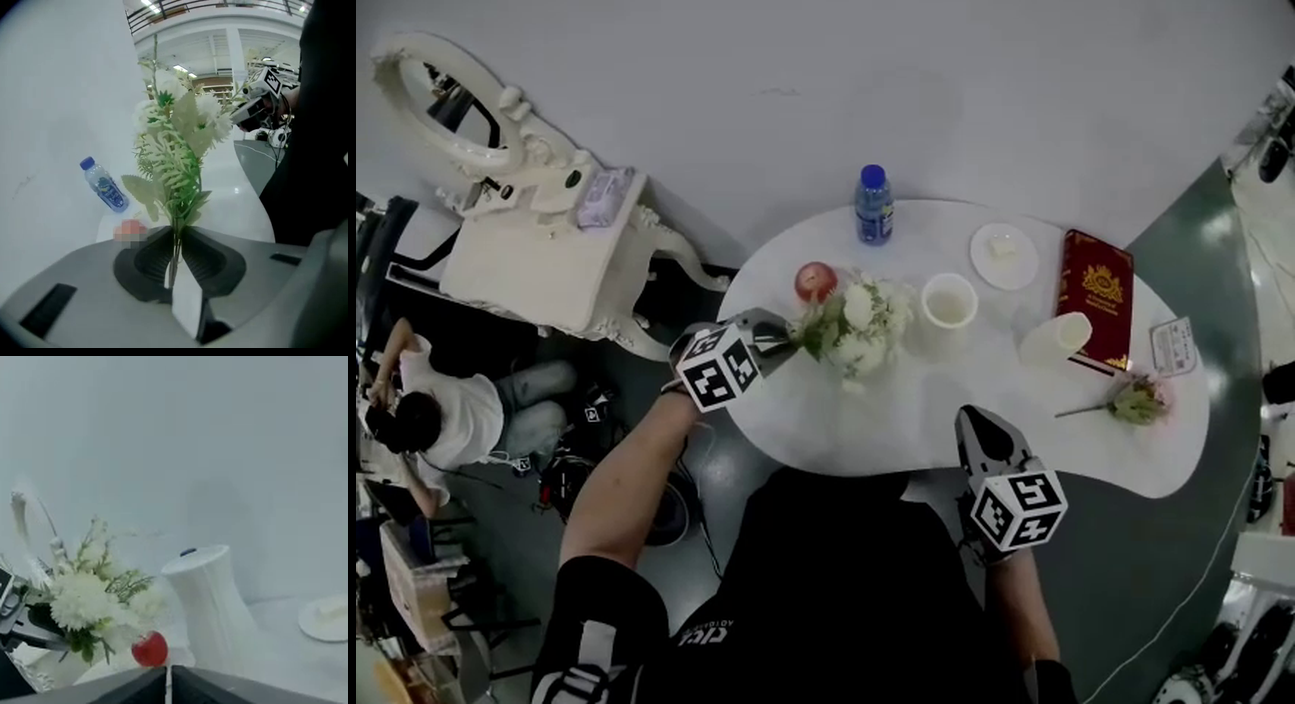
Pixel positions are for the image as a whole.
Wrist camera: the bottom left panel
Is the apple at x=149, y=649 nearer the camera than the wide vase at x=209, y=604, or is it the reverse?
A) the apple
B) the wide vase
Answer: B
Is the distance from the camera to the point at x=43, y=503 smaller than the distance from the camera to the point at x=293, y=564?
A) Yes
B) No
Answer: B
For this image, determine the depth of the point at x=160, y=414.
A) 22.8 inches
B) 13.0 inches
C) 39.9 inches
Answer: A
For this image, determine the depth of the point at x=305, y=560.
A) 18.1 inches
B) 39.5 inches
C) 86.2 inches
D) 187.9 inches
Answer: A
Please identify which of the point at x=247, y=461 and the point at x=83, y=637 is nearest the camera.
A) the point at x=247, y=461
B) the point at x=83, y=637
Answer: B
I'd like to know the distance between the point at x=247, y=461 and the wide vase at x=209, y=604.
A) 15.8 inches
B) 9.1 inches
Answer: A
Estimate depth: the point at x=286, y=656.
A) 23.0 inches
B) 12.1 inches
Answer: B
